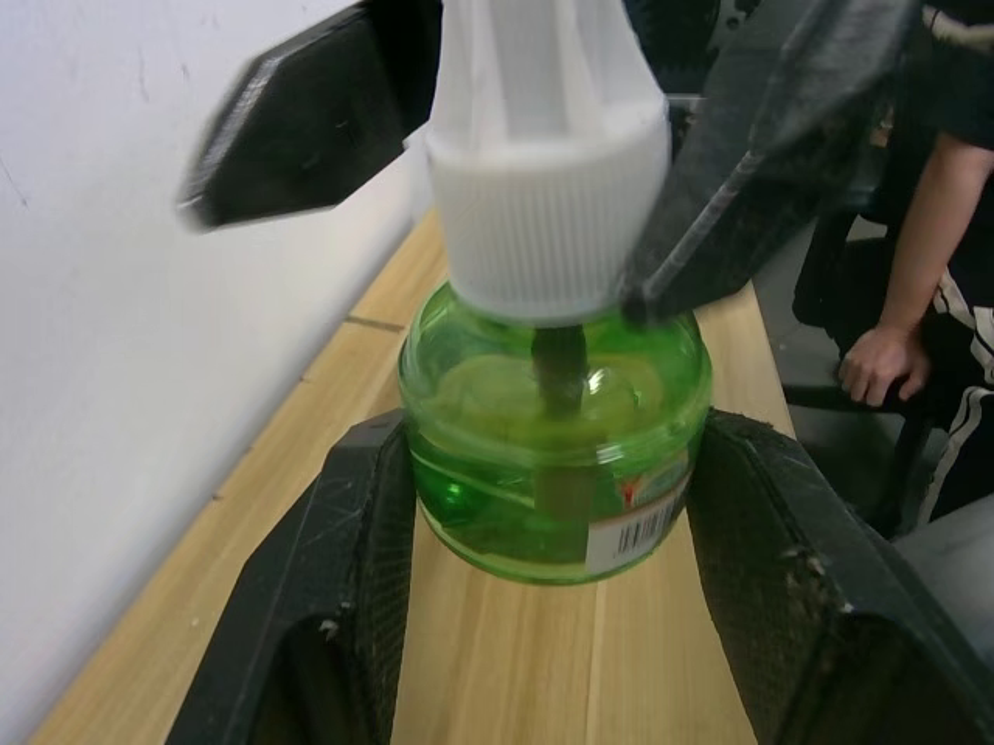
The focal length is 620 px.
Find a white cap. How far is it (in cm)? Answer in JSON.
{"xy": [545, 202], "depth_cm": 5.9}
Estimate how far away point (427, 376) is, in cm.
8.0
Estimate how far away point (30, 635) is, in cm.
21.9
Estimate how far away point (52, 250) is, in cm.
21.4
